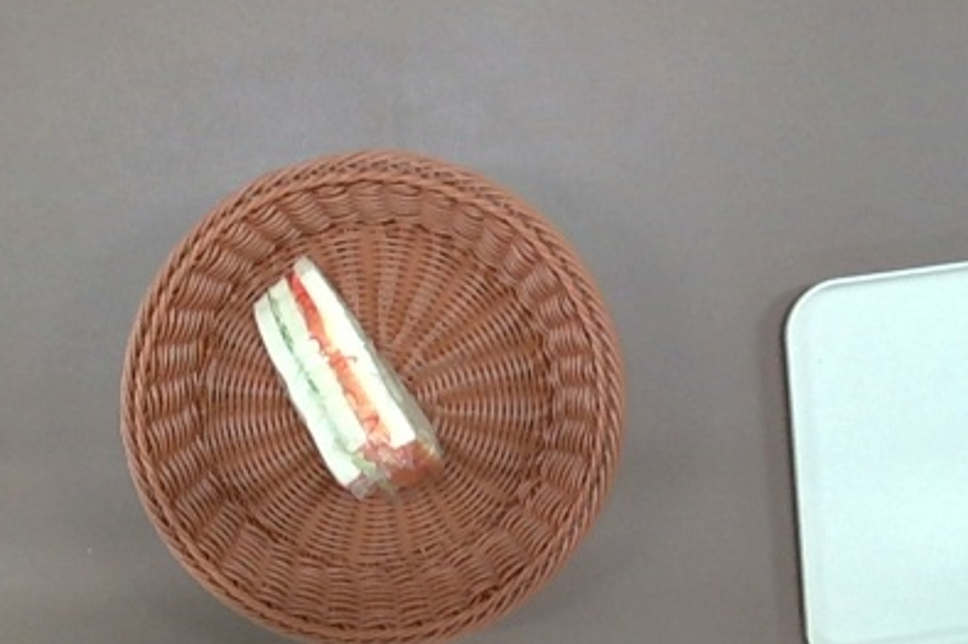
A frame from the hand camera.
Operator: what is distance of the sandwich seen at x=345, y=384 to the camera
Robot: Around 0.507 metres.
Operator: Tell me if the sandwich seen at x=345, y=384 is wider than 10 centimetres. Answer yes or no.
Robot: No.
